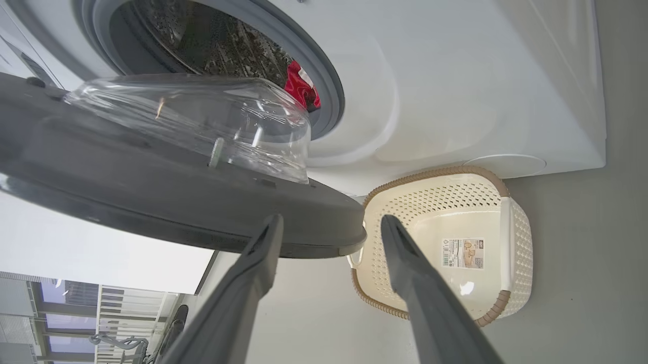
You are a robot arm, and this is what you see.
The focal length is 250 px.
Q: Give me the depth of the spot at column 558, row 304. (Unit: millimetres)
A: 340
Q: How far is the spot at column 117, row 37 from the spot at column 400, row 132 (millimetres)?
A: 366
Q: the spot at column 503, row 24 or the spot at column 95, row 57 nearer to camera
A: spot at column 503, row 24
